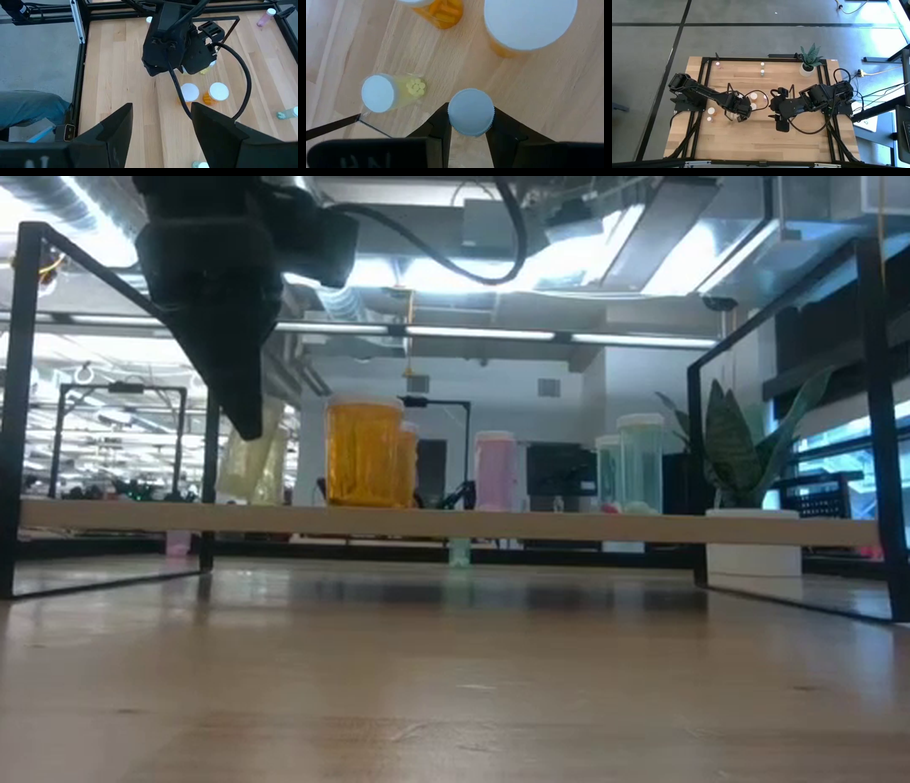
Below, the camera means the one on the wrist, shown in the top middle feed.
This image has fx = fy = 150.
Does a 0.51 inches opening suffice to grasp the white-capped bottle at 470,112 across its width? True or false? false
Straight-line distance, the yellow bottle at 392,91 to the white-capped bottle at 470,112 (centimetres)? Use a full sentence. The distance of the yellow bottle at 392,91 from the white-capped bottle at 470,112 is about 5.5 centimetres.
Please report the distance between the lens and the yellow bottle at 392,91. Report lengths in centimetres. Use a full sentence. From where the picture was taken, the yellow bottle at 392,91 is about 10.1 centimetres away.
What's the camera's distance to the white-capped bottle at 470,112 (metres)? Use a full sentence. In this image, the depth of the white-capped bottle at 470,112 is roughly 0.085 metres.
